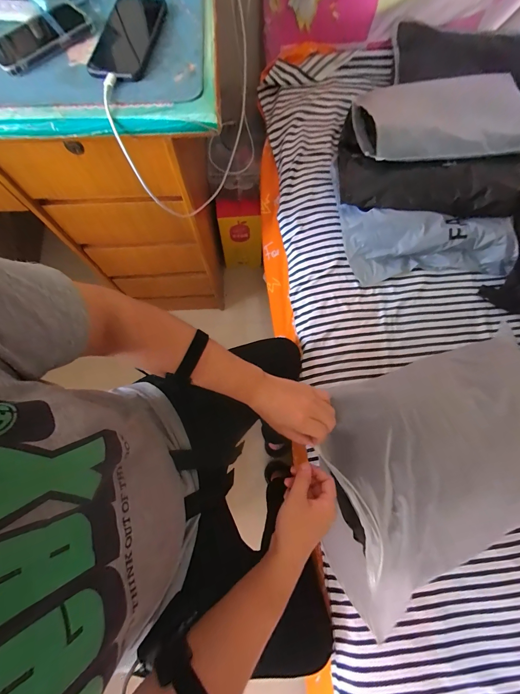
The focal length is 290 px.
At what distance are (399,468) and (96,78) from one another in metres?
0.698

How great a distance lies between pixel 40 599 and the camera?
19.2cm

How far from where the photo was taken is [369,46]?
2.565 ft

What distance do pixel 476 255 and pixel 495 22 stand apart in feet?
2.067

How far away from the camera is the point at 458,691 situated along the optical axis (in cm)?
47.1

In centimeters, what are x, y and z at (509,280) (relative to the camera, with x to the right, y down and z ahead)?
(58.4, -15.3, 66.7)

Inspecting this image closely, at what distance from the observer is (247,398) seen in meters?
0.419

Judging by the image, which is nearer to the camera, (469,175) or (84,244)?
(469,175)

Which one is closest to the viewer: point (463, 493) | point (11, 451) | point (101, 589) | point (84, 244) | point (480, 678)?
point (11, 451)

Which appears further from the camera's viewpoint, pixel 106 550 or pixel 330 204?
pixel 330 204

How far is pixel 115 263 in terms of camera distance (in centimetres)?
80.9

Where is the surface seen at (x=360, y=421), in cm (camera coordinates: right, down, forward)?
(15.4, 11.4, 43.4)

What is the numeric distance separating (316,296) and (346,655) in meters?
0.689

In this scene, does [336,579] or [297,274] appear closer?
[336,579]

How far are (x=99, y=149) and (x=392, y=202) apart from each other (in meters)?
0.594

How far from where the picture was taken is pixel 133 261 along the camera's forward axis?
0.813 m

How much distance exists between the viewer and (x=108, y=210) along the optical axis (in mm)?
634

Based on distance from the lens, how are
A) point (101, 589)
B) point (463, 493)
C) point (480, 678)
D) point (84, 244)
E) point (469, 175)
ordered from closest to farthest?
point (101, 589) → point (463, 493) → point (480, 678) → point (469, 175) → point (84, 244)

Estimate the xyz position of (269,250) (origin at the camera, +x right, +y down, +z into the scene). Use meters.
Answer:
(0.029, -0.290, 0.870)

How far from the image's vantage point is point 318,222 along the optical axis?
2.346ft

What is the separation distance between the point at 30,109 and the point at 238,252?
2.461 ft

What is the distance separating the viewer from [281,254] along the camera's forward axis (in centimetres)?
85.8

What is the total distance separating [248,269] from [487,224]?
0.768 metres
